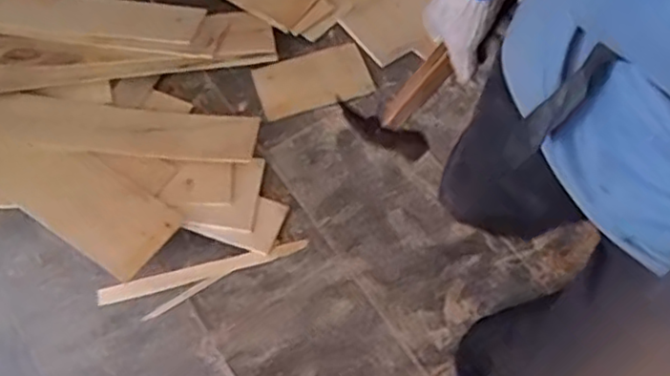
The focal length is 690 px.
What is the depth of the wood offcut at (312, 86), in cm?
159.6
